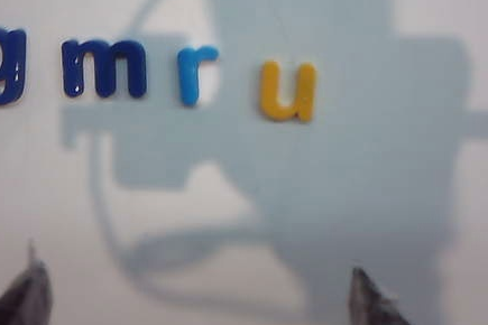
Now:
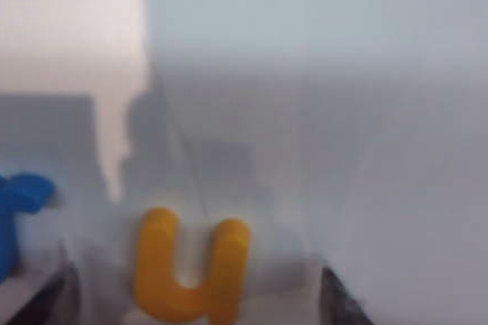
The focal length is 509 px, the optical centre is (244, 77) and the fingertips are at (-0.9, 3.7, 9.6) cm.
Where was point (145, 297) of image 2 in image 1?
[265, 104]
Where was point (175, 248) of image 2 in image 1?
[278, 82]
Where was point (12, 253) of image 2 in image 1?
[198, 89]
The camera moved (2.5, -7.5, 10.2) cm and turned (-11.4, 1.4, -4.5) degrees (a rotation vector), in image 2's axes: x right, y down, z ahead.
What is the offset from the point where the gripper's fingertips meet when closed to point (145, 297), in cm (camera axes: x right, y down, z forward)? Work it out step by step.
Same point in image 1: (265, 104)
Lens distortion: small
Corrected for the turn = (265, 104) rotated by (11.4, -1.4, 4.5) degrees = (254, 3)
Shift in y = 3 - 297 = -294 px
Pixels from centre = 3 - 77 = -74 px
Depth = (focal length * move down - pixels from centre * move ahead) / shift = (509 * (-7.5) - (-74) * 10.2) / (-294) = (-3817.5 - (-754.8)) / (-294) = -3062.7 / (-294) = 10.4 cm
Right of the camera = (x - centre x) * depth / focal length = (145 - 244) * 10.4 / 509 = -2.0 cm
Down from the camera = (y - centre y) * depth / focal length = (297 - 77) * 10.4 / 509 = 4.5 cm
Offset = (right, down, depth) - fingertips = (-2.0, 4.5, 10.4) - (-0.9, 3.7, 9.6) = (-1.1, 0.8, 0.8) cm
Would closing now pinch that exact spot? maybe
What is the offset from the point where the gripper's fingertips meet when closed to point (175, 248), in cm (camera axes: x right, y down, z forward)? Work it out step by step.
Same point in image 1: (278, 82)
Lens distortion: small
Corrected for the turn = (278, 82) rotated by (11.4, -1.4, 4.5) degrees = (270, -18)
Shift in y = -18 - 248 = -266 px
Pixels from centre = -18 - 77 = -95 px
Depth = (focal length * move down - pixels from centre * move ahead) / shift = (509 * (-7.5) - (-95) * 10.2) / (-266) = (-3817.5 - (-969)) / (-266) = -2848.5 / (-266) = 10.7 cm
Right of the camera = (x - centre x) * depth / focal length = (175 - 244) * 10.7 / 509 = -1.5 cm
Down from the camera = (y - centre y) * depth / focal length = (248 - 77) * 10.7 / 509 = 3.6 cm
Offset = (right, down, depth) - fingertips = (-1.5, 3.6, 10.7) - (-0.9, 3.7, 9.6) = (-0.6, -0.1, 1.1) cm
Would closing now pinch that exact spot? maybe
